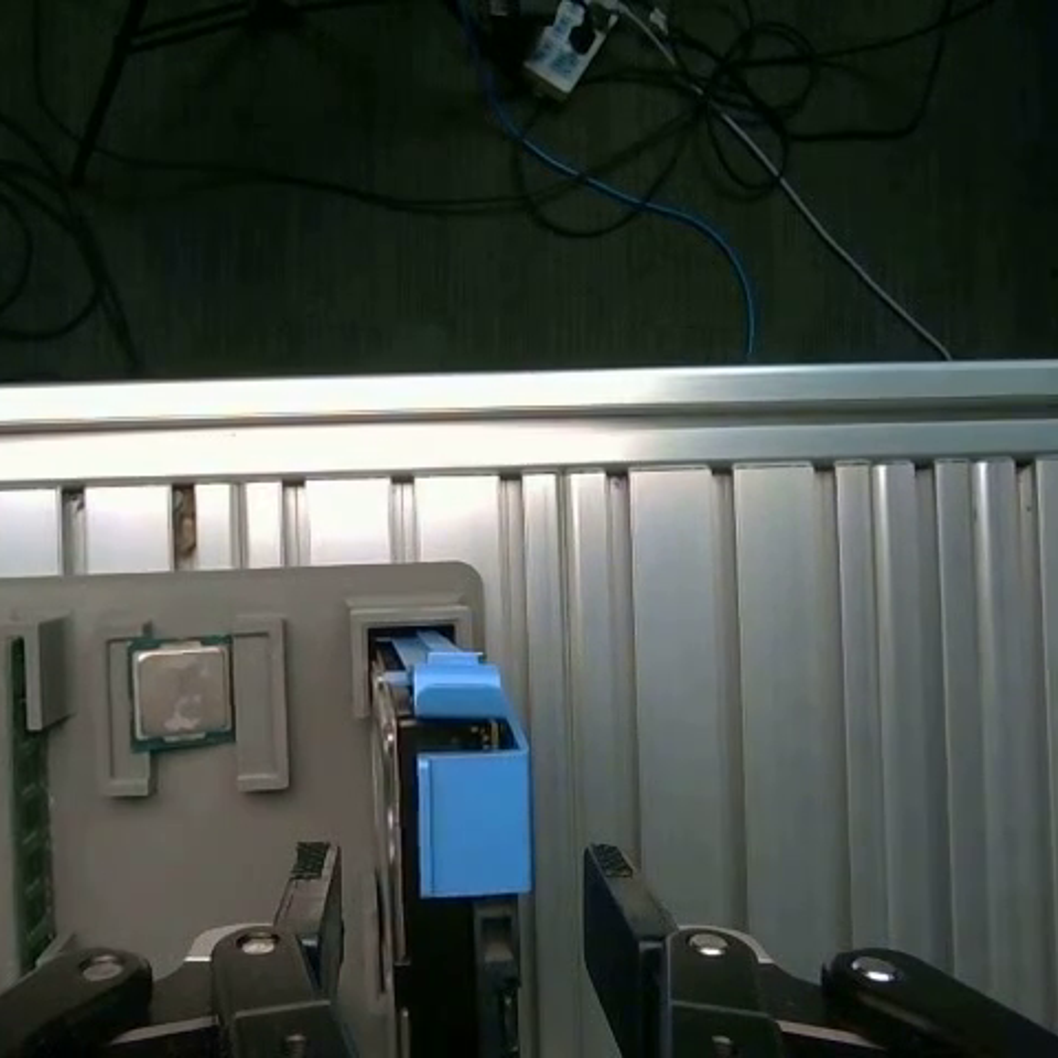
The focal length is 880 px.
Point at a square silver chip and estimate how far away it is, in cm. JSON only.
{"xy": [179, 677], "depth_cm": 29.6}
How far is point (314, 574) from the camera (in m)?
0.31
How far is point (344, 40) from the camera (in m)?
1.15
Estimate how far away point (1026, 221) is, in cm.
119.1
